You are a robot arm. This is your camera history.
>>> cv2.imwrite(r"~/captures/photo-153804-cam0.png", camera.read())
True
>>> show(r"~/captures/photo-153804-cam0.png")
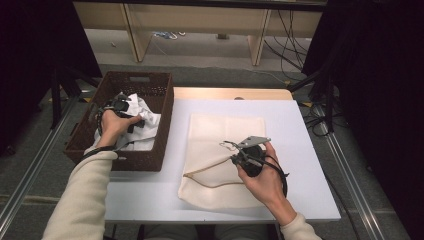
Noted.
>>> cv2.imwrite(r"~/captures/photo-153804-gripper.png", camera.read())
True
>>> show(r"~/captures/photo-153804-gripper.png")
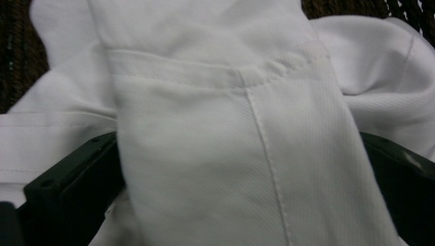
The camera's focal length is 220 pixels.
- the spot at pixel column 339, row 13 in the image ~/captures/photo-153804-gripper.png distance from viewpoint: 164 mm
